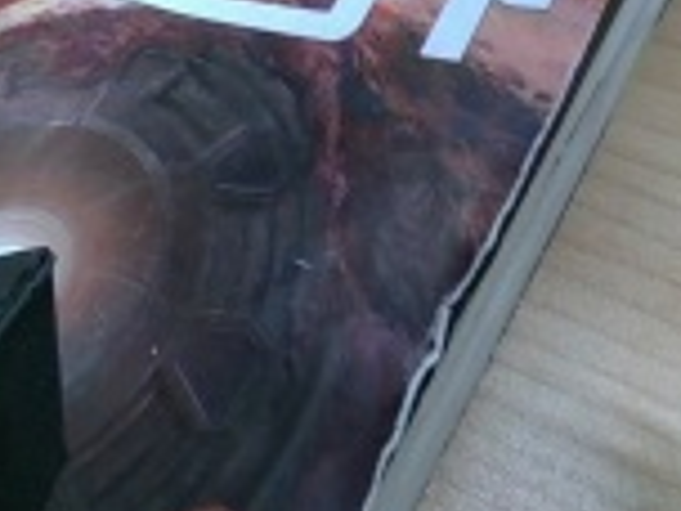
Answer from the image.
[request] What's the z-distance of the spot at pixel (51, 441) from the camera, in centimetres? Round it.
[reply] 9 cm.
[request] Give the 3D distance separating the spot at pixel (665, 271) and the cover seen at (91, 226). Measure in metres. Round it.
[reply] 0.08 m.
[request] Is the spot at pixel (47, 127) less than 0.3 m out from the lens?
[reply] Yep.
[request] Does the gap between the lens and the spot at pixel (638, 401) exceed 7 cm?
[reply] Yep.
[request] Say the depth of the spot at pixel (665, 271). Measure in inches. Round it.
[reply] 5 in.
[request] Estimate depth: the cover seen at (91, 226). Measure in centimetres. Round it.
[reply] 13 cm.
